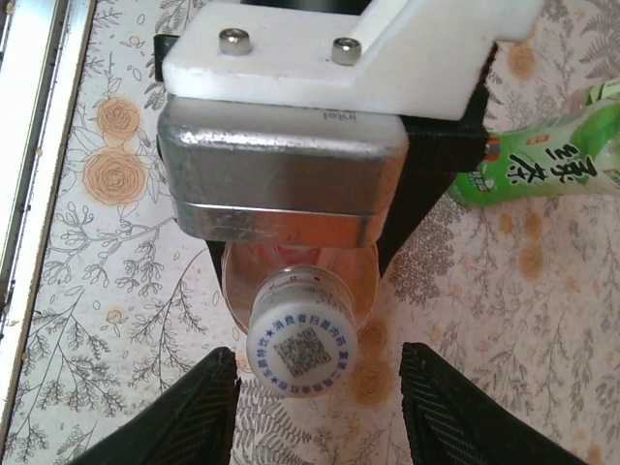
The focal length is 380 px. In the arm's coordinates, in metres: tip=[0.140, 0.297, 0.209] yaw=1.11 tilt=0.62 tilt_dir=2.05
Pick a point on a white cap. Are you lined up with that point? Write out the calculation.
White cap: at (301, 343)
Where the gripper would land, going straight down: (319, 362)
Offset right in the picture ≈ -0.005 m
Offset up in the picture ≈ 0.005 m
Picture right, in the arm's axes = (cos(yaw), sin(yaw)) = (cos(1.11), sin(1.11)) = (0.445, 0.896)
Picture up, in the arm's axes = (-sin(yaw), cos(yaw)) = (-0.896, 0.445)
Move = offset right × picture right + offset up × picture up = -0.005 × (0.445, 0.896) + 0.005 × (-0.896, 0.445) = (-0.007, -0.002) m
New position = tip + move = (0.140, 0.297) + (-0.007, -0.002) = (0.133, 0.295) m
Distance to move = √((-0.007)² + (-0.002)²) = 0.007 m
Lined up (within 0.02 m)? 0.007 < 0.02, so yes
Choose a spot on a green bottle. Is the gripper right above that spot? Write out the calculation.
Green bottle: at (552, 165)
Where the gripper would land, going straight down: (319, 362)
Offset right in the picture ≈ 0.213 m
Offset up in the picture ≈ 0.081 m
Picture right, in the arm's axes = (cos(yaw), sin(yaw)) = (cos(1.11), sin(1.11)) = (0.445, 0.896)
Picture up, in the arm's axes = (-sin(yaw), cos(yaw)) = (-0.896, 0.445)
Move = offset right × picture right + offset up × picture up = 0.213 × (0.445, 0.896) + 0.081 × (-0.896, 0.445) = (0.022, 0.227) m
New position = tip + move = (0.140, 0.297) + (0.022, 0.227) = (0.162, 0.524) m
Distance to move = √(0.022² + 0.227²) = 0.228 m
Lined up (within 0.02 m)? 0.228 ≥ 0.02, so no
